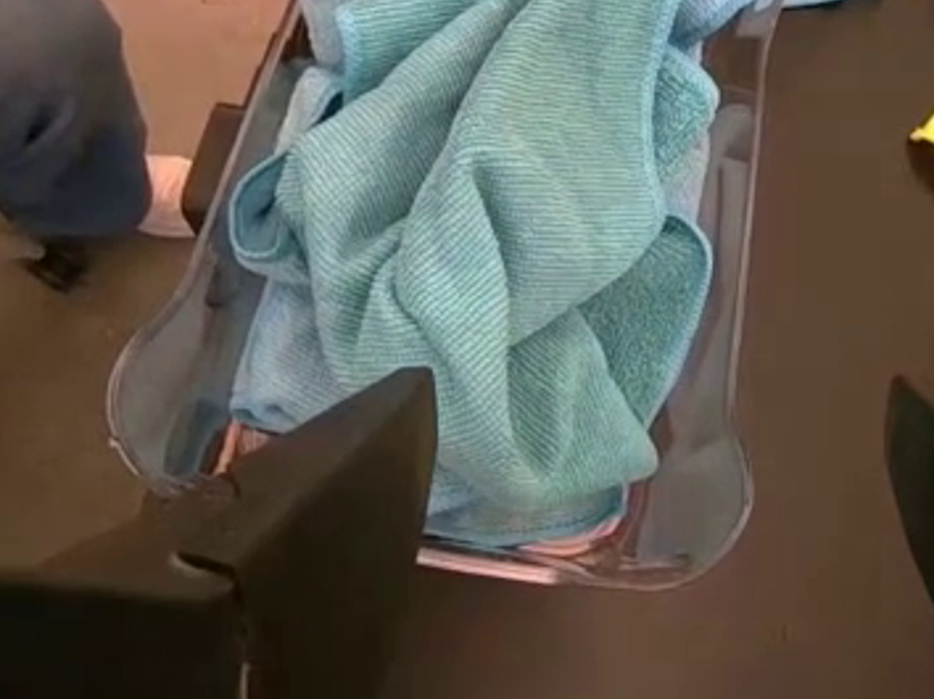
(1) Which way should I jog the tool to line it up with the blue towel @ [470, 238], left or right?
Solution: left
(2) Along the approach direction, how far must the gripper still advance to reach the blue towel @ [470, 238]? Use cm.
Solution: 11.0
